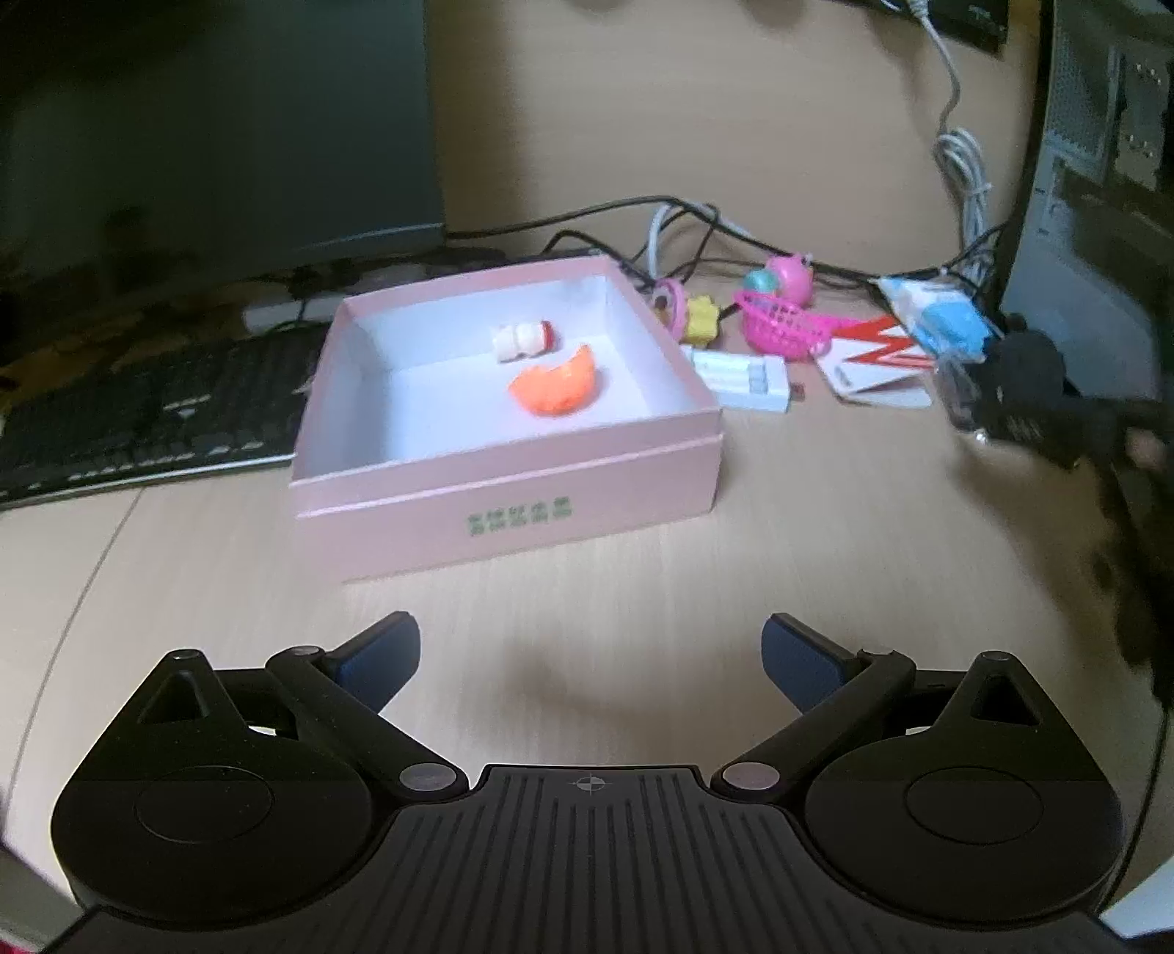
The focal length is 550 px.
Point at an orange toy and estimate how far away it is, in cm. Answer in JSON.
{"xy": [560, 389], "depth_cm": 33.3}
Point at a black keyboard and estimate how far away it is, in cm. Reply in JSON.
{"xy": [205, 409], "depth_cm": 32.3}
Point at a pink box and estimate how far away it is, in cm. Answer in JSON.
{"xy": [422, 465], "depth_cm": 22.5}
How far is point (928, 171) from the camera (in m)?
0.40
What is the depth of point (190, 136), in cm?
27.3
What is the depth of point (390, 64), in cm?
26.8
